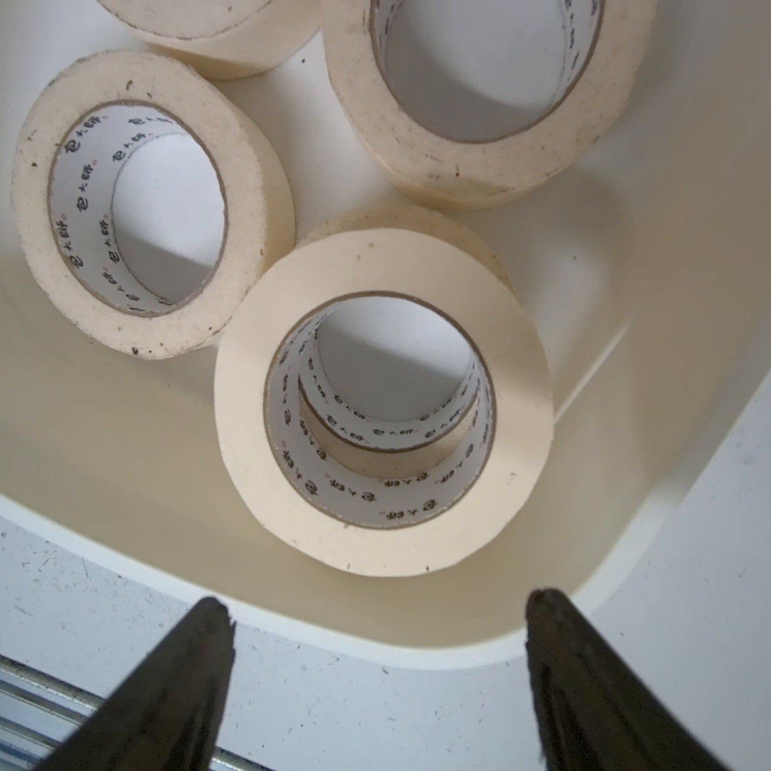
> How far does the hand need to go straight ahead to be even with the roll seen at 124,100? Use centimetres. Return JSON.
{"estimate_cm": 13.6}
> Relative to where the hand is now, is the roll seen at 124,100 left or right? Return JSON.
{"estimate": "left"}
